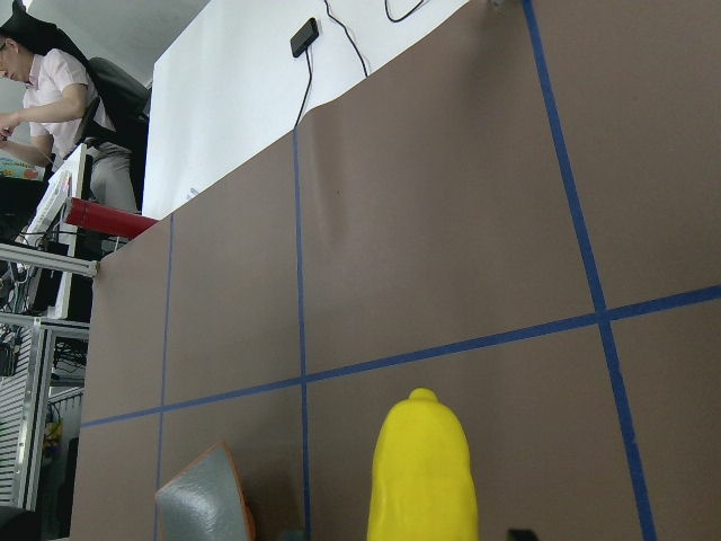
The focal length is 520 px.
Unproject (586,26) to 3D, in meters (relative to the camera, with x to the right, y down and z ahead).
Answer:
(0.226, -0.243, 0.520)

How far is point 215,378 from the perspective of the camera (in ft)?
2.85

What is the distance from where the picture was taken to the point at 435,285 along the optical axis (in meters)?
0.59

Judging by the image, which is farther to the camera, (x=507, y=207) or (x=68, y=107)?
(x=68, y=107)

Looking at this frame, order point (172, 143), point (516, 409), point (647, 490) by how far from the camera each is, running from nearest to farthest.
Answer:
point (647, 490) → point (516, 409) → point (172, 143)

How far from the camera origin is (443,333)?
57.0cm

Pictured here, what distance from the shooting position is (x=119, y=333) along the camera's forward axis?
117.5 cm

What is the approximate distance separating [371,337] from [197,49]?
116.3 centimetres

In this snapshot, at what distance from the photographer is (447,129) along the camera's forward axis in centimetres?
62.0

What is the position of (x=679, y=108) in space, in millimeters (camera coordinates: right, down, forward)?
(274, -137, 444)

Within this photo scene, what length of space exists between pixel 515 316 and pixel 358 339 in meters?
0.21

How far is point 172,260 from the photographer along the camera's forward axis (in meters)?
1.06

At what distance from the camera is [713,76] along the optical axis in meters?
0.43

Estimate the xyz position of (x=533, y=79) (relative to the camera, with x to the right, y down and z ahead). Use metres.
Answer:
(0.183, -0.201, 0.551)

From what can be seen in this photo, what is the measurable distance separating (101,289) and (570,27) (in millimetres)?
1197

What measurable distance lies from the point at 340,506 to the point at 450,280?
0.993 ft

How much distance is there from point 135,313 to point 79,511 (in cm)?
45.4

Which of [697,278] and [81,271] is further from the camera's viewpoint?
[81,271]

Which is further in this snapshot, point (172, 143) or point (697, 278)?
point (172, 143)

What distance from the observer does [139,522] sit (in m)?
0.95

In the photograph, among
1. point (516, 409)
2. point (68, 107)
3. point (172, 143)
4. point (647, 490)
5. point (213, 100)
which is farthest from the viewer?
point (68, 107)

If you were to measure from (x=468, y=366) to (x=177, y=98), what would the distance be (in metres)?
1.28

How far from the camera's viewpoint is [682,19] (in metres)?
0.46
